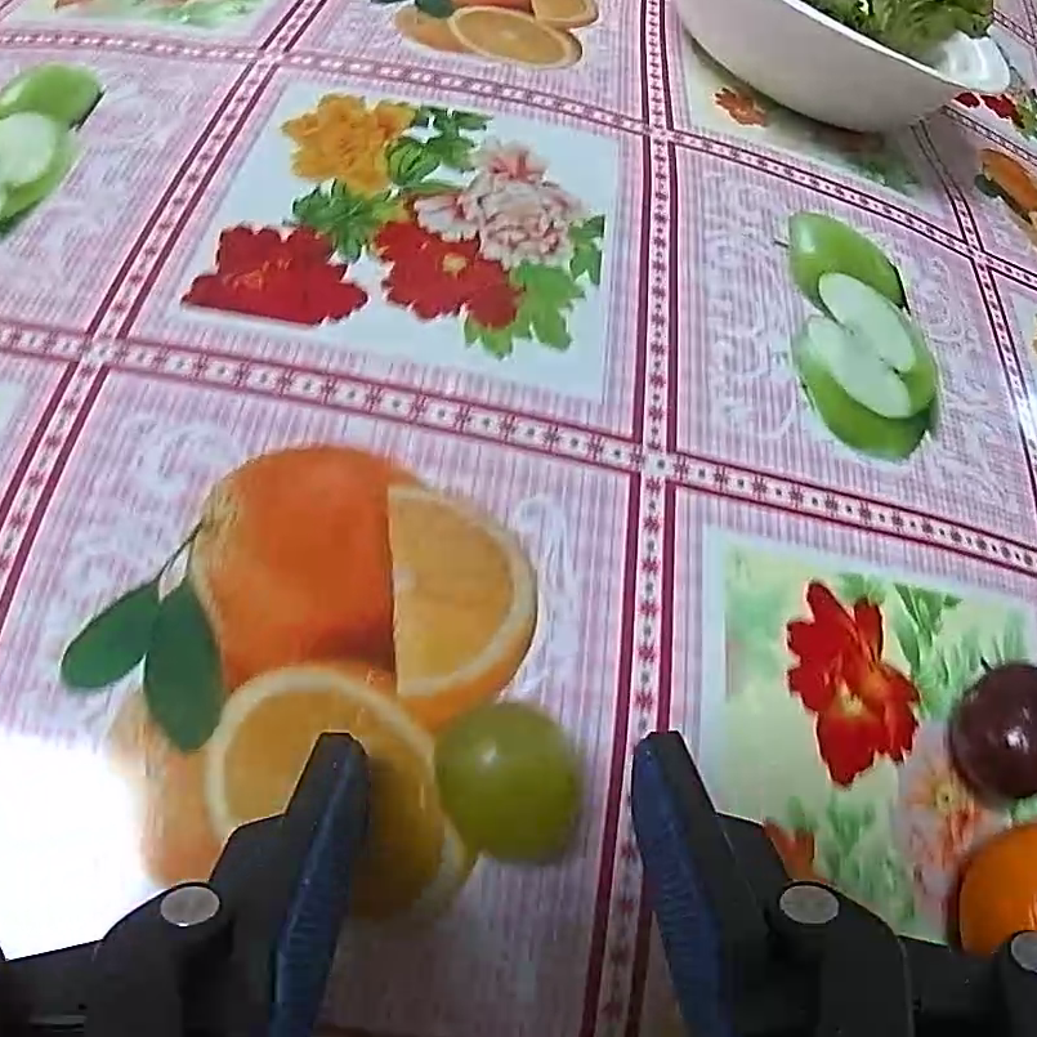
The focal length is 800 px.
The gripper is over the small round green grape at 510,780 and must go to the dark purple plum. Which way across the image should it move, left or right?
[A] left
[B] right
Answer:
B
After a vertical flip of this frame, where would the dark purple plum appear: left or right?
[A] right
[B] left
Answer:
A
